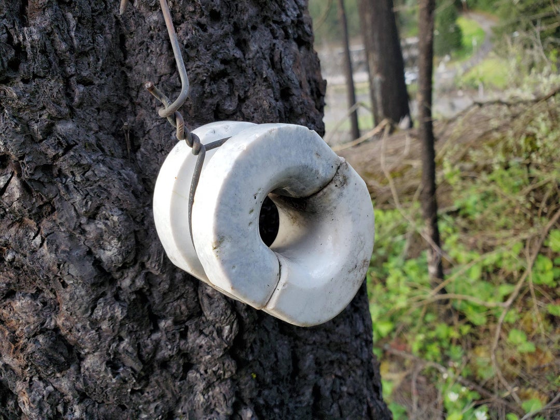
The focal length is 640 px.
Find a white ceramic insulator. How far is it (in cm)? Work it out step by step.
Location: (304, 231)
Edges: (238, 132), (331, 317)
Span in the image = √((331 − 238)² + (317 − 132)²) = 207 px
Physical span ≈ 9.0 cm
Distance = focal length × physical span ÷ span in the image = 640 × 9.0 ÷ 207 = 27.8 cm
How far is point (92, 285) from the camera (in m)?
0.28
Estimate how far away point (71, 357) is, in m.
0.29
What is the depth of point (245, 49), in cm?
29.4
